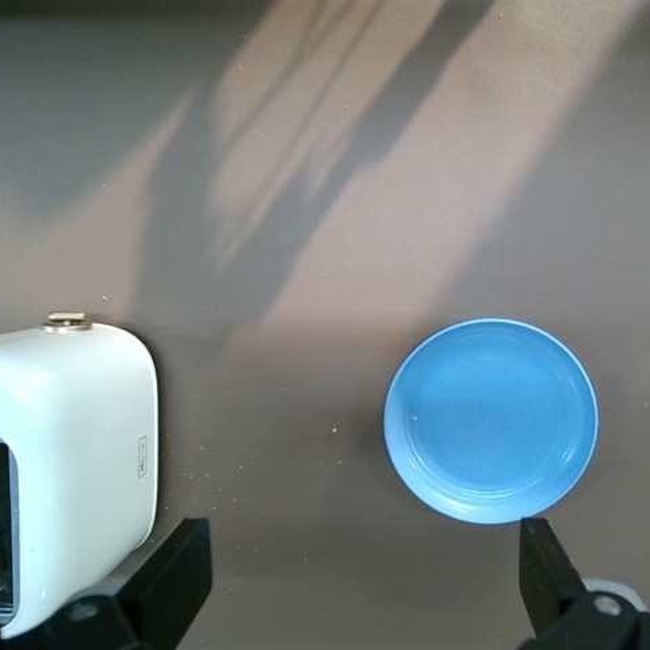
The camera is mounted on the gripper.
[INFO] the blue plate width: 200 mm
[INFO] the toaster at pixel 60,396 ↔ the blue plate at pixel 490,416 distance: 361 mm
